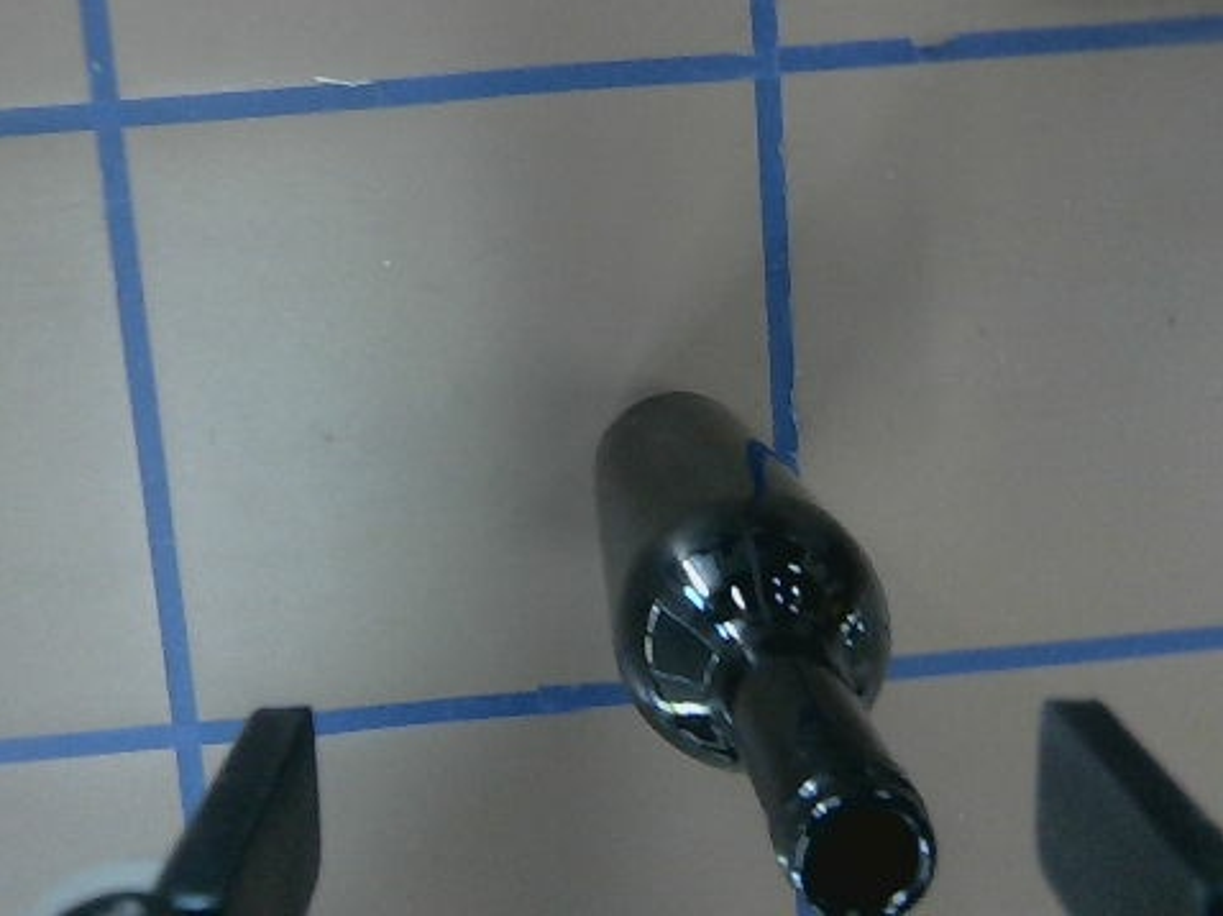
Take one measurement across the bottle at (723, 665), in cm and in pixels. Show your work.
Actual size: about 6.7 cm
Endpoints: (627, 685), (886, 633)
Apparent size = sqrt((886 - 627)^2 + (685 - 633)^2) = 264 px
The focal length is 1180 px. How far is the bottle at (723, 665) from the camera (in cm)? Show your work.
Distance = focal length * actual size / apparent size = 1180 * 6.7 / 264 = 29.9 cm
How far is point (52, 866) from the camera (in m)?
0.47
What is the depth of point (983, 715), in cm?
47.4
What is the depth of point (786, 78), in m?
0.44
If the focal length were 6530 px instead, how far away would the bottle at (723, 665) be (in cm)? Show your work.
Distance = focal length * actual size / apparent size = 6530 * 6.7 / 264 = 165.7 cm
